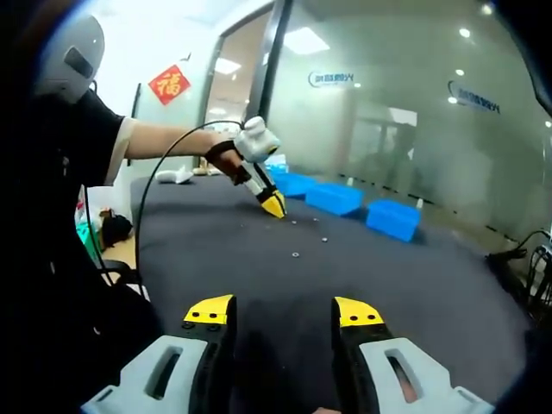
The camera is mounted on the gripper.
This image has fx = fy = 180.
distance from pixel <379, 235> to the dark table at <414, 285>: 0.17 metres
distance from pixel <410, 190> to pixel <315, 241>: 0.50 metres
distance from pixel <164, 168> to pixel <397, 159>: 1.85 metres
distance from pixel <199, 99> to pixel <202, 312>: 1.97 metres
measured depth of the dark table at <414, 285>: 0.18 metres
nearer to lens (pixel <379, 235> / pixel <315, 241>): pixel <315, 241>
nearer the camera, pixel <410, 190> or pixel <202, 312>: pixel <202, 312>
